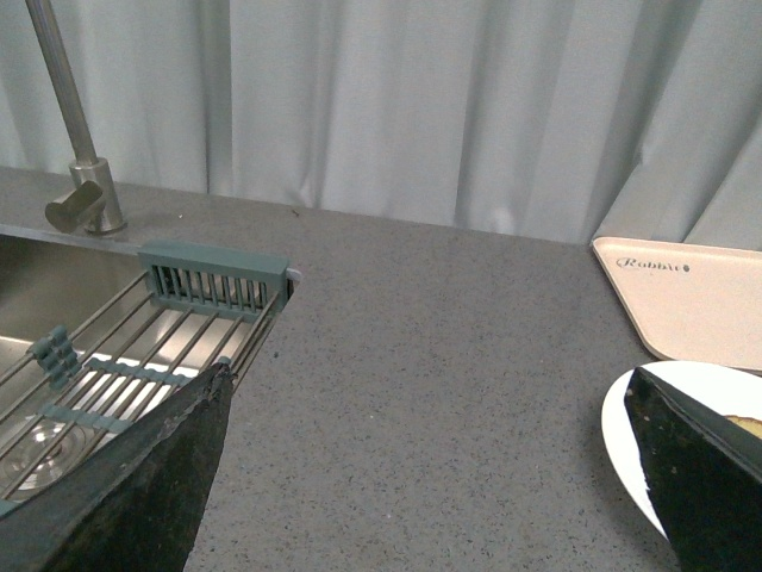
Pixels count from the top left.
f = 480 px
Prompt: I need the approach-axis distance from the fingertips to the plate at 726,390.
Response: The gripper's remaining advance to be level with the plate at 726,390 is 24.3 centimeters.

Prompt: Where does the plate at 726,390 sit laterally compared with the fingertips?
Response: Compared with the fingertips, the plate at 726,390 sits off to the side by 30.1 centimeters right.

